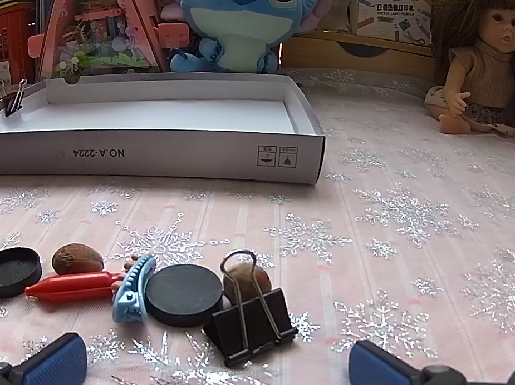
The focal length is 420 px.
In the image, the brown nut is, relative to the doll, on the left.
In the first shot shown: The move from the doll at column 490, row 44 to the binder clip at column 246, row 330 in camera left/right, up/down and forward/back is 33.9 cm left, 29.1 cm down and 24.8 cm back.
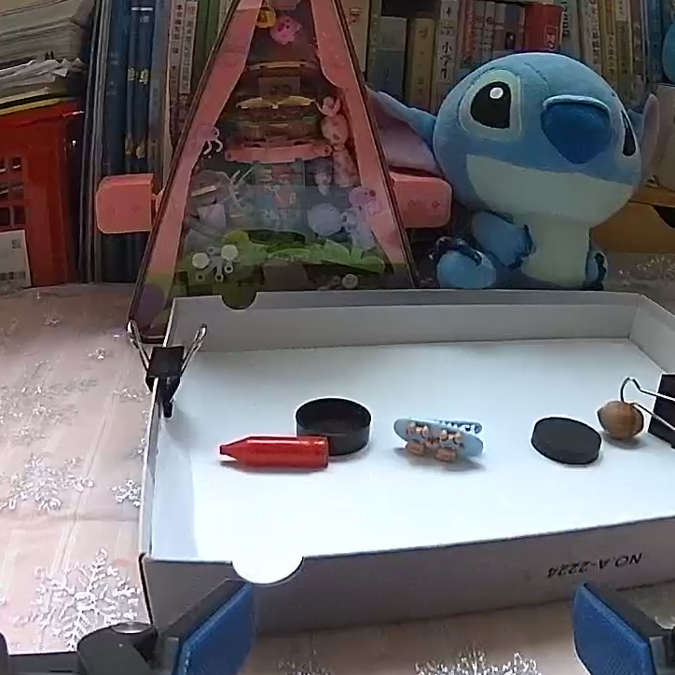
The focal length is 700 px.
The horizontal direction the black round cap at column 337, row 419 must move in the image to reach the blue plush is right.
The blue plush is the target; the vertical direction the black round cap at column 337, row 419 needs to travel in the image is up.
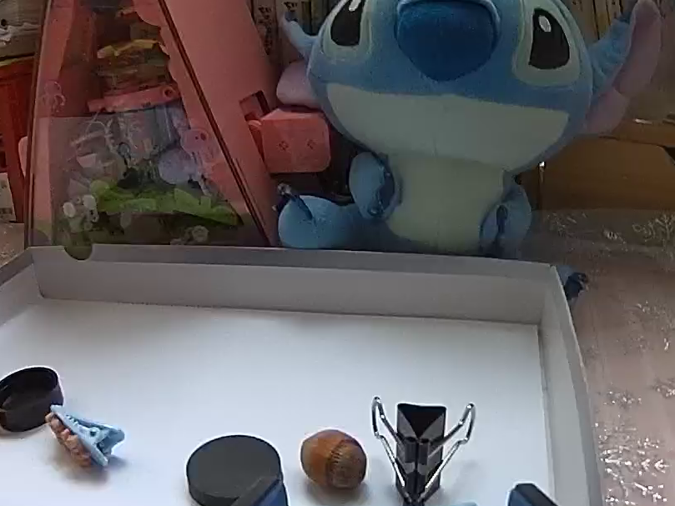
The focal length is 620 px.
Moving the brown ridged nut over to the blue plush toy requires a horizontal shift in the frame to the right.
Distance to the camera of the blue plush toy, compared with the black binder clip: farther.
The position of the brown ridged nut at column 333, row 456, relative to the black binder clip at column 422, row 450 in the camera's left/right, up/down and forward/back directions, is 2.9 cm left, 0.5 cm down and 1.7 cm forward.
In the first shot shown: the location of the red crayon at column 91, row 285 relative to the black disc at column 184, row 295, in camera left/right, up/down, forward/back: 4.1 cm left, 0.4 cm up and 0.1 cm forward
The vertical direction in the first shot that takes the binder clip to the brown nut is up.
